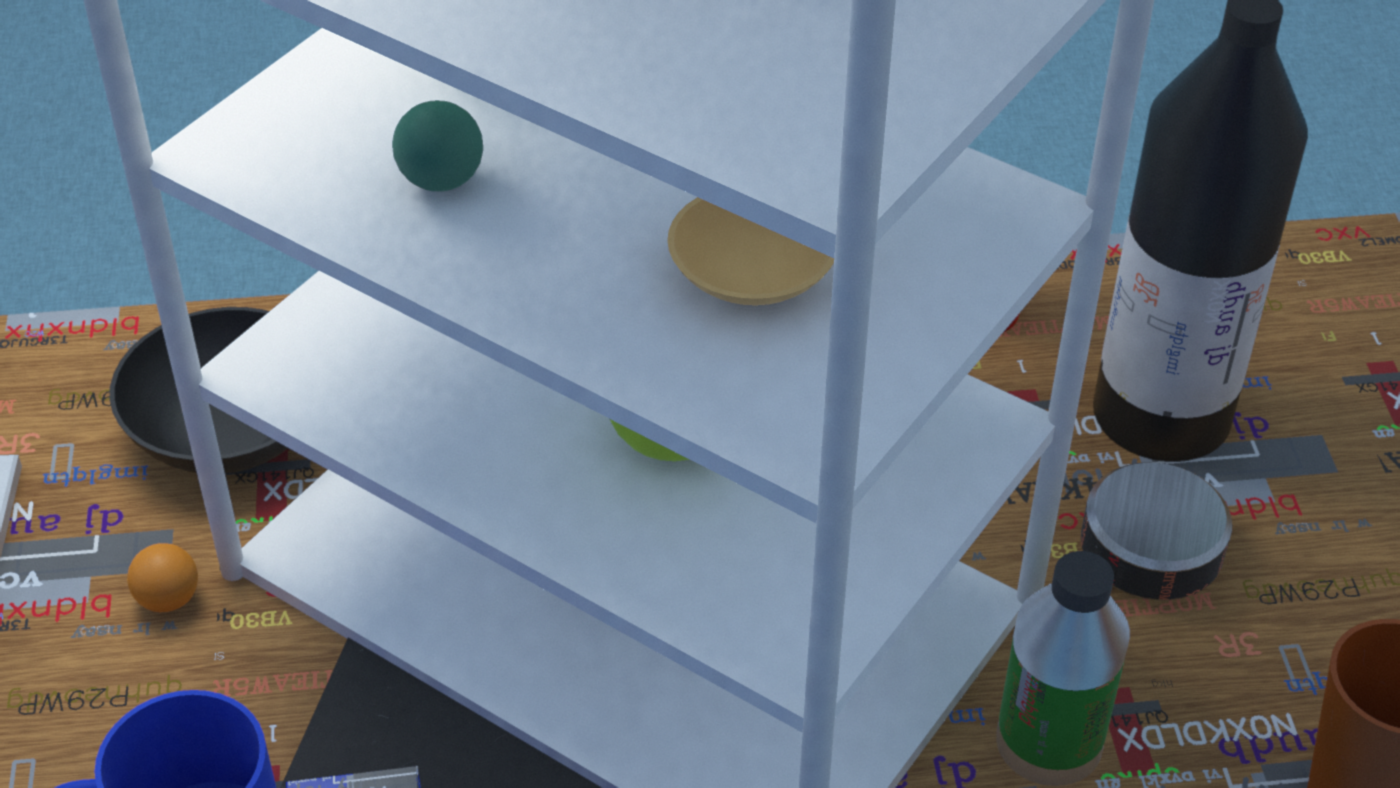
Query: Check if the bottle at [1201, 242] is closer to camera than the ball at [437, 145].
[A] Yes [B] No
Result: B
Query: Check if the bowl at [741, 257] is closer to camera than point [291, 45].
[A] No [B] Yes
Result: B
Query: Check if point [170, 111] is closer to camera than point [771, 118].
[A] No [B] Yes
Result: A
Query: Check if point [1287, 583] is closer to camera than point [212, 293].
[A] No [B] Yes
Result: B
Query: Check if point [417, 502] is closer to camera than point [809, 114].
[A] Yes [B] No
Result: B
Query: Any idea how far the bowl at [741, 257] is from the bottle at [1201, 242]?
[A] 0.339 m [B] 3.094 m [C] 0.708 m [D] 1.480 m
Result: A
